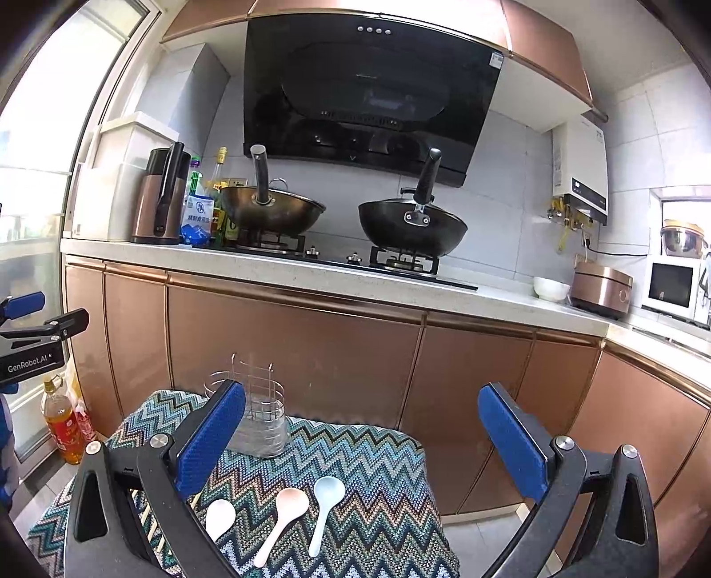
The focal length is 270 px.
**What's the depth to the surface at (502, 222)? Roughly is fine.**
107 cm from the camera.

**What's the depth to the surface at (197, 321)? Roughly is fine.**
52 cm from the camera.

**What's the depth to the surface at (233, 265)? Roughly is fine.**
49 cm from the camera.

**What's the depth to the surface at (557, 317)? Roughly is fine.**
55 cm from the camera.

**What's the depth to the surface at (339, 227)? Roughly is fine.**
106 cm from the camera.

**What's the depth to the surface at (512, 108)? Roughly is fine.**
87 cm from the camera.

